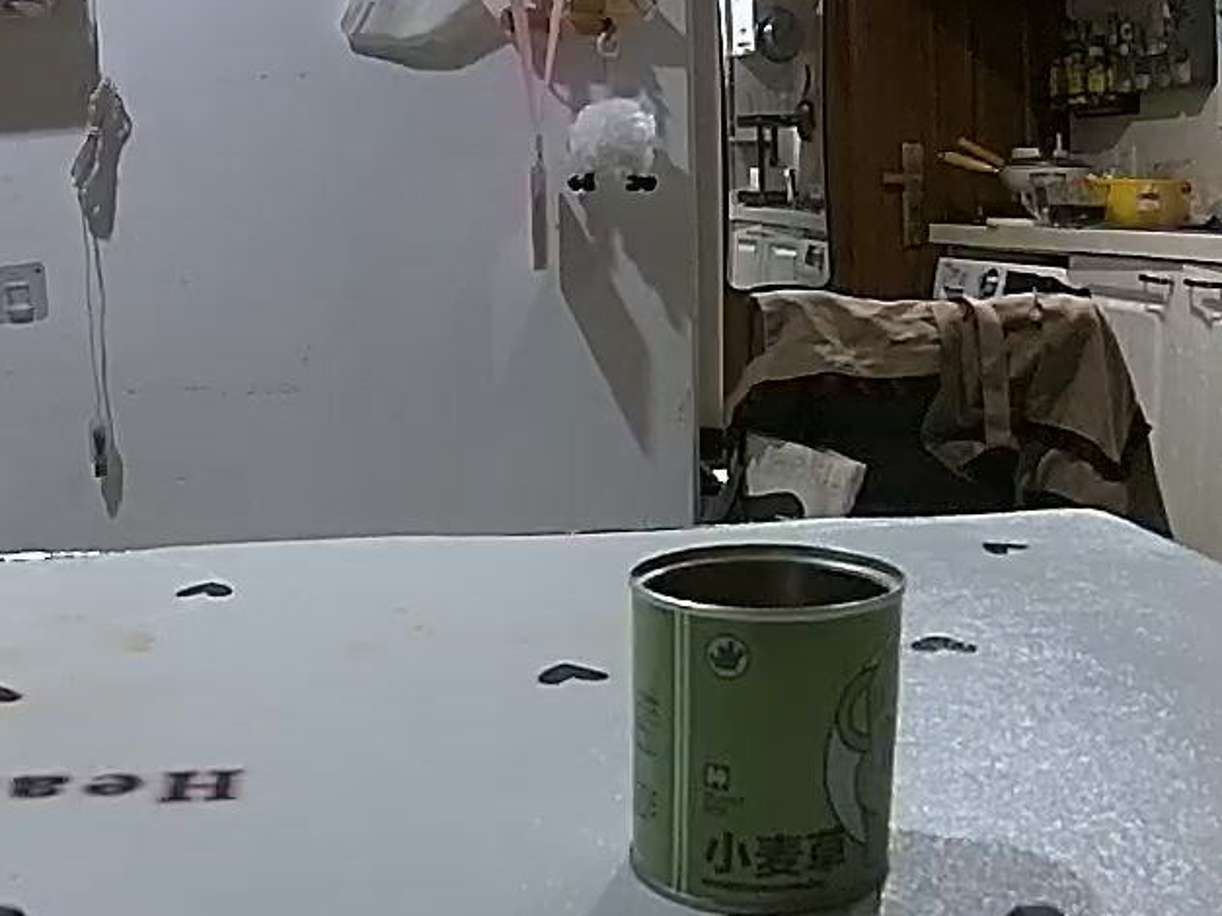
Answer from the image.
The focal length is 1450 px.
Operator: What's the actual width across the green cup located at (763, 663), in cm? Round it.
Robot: 7 cm
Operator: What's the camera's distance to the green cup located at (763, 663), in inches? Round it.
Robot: 14 in
